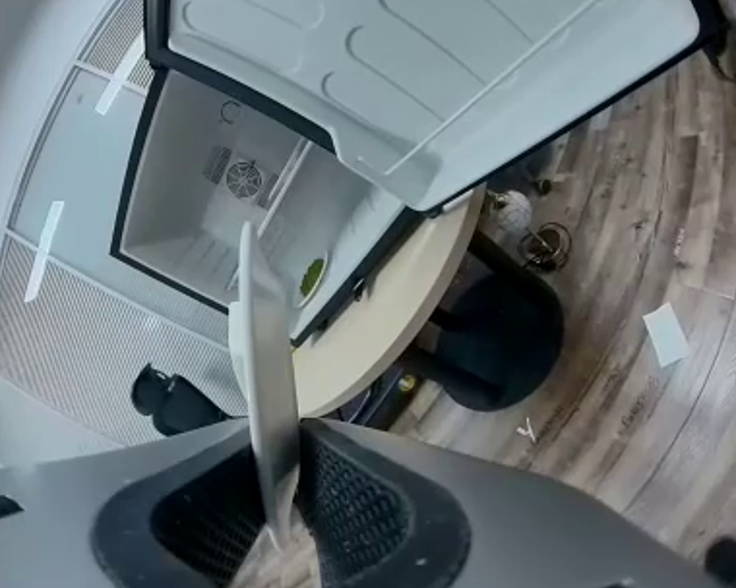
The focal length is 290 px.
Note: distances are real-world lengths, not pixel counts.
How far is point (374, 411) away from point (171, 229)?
114.6 cm

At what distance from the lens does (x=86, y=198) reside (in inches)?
42.27

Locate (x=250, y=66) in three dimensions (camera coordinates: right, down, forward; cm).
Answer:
(-11.9, -26.2, 26.1)

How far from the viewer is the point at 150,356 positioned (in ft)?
4.698

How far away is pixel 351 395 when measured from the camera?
1.521 feet

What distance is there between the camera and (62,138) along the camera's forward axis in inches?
36.45

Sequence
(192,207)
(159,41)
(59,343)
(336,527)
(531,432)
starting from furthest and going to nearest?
(59,343) > (531,432) > (192,207) > (159,41) > (336,527)

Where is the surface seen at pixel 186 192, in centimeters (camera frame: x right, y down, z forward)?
(-41.8, -24.5, 57.6)

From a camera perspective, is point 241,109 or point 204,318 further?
point 204,318

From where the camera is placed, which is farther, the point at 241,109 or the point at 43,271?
the point at 43,271

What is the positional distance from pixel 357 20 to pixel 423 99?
0.340 feet

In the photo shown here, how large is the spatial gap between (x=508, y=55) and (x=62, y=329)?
7.427ft

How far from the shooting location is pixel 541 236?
114.5 centimetres

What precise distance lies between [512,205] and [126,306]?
1.906m

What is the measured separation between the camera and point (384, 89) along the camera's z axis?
0.276 metres

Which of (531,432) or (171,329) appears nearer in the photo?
(531,432)

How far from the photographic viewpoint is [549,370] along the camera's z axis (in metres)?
0.929

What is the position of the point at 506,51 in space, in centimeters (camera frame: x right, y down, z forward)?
(13.4, -20.5, 21.0)

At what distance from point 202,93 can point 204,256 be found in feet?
1.149

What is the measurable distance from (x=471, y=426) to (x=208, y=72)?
1.256 meters

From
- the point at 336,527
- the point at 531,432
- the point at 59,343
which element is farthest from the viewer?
the point at 59,343

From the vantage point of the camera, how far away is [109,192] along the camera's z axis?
1119 mm

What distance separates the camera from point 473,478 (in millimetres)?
74
